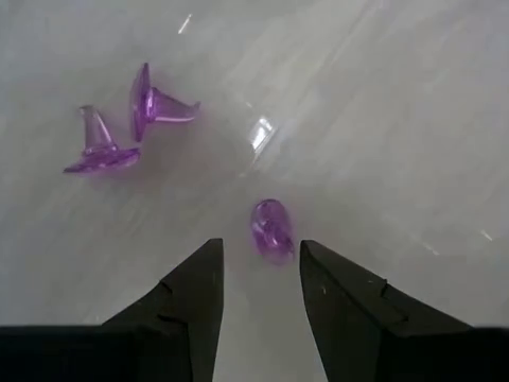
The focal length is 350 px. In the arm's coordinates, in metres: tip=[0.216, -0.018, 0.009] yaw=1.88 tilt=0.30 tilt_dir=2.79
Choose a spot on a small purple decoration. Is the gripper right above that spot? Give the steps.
Small purple decoration: pixel (270, 227)
Where the gripper would land: (250, 241)
Offset right in the image ≈ 0.008 m
Offset up in the image ≈ 0.005 m
Image right, in the arm's axes = (cos(yaw), sin(yaw)) = (cos(1.88), sin(1.88)) = (-0.304, 0.953)
Image up, in the arm's axes = (-sin(yaw), cos(yaw)) = (-0.953, -0.304)
Move = offset right × image right + offset up × image up = 0.008 × (-0.304, 0.953) + 0.005 × (-0.953, -0.304) = (-0.007, 0.006) m
Goal = tip + move = (0.216, -0.018) + (-0.007, 0.006) = (0.209, -0.012) m
Length of the move = √((-0.007)² + 0.006²) = 0.009 m
Lined up (within 0.02 m)? 0.009 < 0.02, so yes
